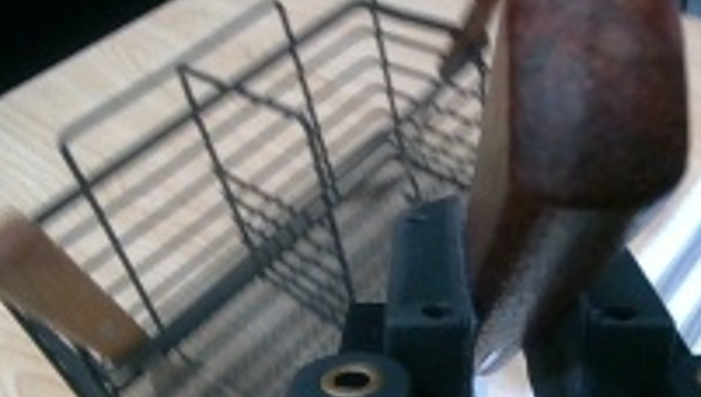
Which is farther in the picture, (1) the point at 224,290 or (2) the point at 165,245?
(2) the point at 165,245

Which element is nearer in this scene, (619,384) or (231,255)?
(619,384)

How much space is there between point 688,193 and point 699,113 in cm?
7.5

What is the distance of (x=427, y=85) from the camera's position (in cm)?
53.7

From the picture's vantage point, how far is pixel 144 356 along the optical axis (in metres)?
0.239

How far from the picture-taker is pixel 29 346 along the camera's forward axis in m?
0.420

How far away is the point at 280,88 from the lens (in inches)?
22.17

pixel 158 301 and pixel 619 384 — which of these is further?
pixel 158 301

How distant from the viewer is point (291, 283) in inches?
16.27

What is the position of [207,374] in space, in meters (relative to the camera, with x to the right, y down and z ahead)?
(-0.069, 0.087, 0.378)

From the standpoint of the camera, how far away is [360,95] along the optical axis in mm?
540

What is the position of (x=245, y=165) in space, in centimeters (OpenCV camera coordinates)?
(-6.6, -2.1, 50.4)

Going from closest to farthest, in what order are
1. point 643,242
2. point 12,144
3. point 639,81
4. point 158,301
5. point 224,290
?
point 639,81 → point 224,290 → point 643,242 → point 158,301 → point 12,144

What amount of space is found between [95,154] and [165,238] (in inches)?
4.71

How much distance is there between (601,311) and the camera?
0.245 ft

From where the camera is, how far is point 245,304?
409mm

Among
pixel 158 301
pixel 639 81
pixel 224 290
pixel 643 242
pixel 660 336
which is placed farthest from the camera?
pixel 158 301

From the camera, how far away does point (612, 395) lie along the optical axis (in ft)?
0.244

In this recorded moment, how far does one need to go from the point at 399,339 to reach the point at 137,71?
58.8cm

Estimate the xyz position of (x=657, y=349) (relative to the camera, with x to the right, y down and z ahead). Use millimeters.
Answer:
(30, 15, 72)

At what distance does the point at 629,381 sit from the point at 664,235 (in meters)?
0.339

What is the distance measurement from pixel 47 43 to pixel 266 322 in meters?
0.672
